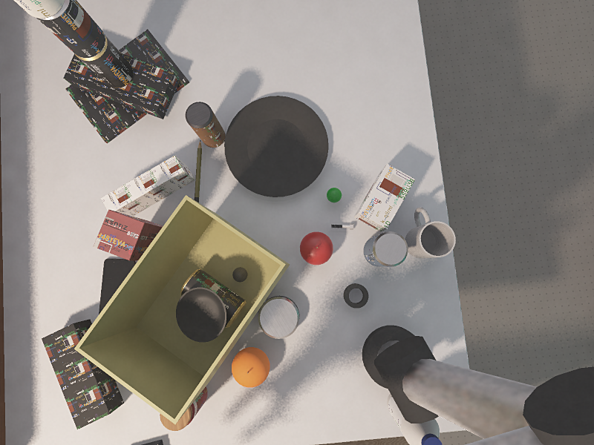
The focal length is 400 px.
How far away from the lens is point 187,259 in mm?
857

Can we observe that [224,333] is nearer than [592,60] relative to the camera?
Yes

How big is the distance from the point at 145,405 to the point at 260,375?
266mm

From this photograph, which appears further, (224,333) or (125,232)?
(224,333)

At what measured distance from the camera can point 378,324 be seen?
84.0cm

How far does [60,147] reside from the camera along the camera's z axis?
35.10 inches

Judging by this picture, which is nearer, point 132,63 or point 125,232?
point 125,232

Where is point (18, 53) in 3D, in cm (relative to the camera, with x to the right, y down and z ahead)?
(-64.6, -39.3, 91.7)

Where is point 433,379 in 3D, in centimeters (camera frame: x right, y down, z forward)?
(18.7, 21.4, 54.0)

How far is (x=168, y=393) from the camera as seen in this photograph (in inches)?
26.58

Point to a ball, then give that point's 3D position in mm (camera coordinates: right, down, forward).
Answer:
[334, 195], at (79, -57, 838)

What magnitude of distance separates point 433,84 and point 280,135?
3.169 feet

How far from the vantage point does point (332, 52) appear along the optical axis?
2.976 ft

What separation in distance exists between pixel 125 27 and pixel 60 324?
686 mm

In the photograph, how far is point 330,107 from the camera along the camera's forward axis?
2.929ft

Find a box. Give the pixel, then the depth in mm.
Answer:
[125,235], 677 mm

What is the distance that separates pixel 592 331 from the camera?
1.462 metres

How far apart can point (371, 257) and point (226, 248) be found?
0.310 metres

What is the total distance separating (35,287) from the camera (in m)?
0.858

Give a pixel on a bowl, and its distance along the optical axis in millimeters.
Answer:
(200, 314), 780 millimeters
